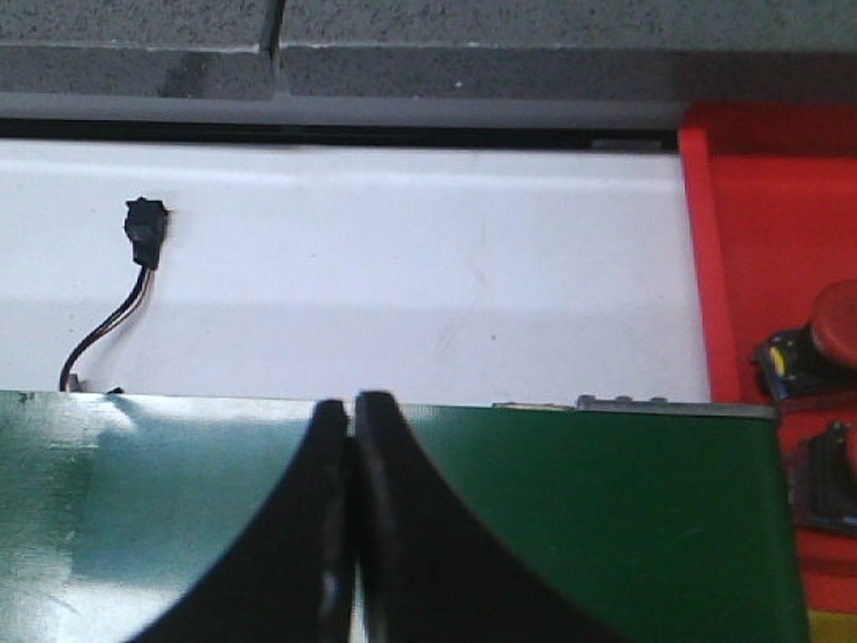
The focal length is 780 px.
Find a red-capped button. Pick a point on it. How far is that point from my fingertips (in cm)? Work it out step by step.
Where the fingertips would meet: pixel (367, 459), depth ≈ 11.7 cm
Red-capped button: pixel (829, 326), depth ≈ 30.9 cm
Forward = object depth - fingertip depth = 30.9 - 11.7 = 19.2 cm
Right of the fingertips ≈ 18.7 cm
Down from the fingertips ≈ 0.0 cm
Distance = sqrt(forward^2 + right^2 + down^2) = sqrt(19.2^2 + 18.7^2 + 0.0^2) = 26.8 cm
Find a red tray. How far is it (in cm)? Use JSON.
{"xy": [770, 217], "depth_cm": 41.3}
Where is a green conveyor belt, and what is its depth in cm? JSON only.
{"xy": [589, 518], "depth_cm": 29.2}
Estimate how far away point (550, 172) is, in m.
0.442
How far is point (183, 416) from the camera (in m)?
0.324
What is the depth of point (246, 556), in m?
0.073
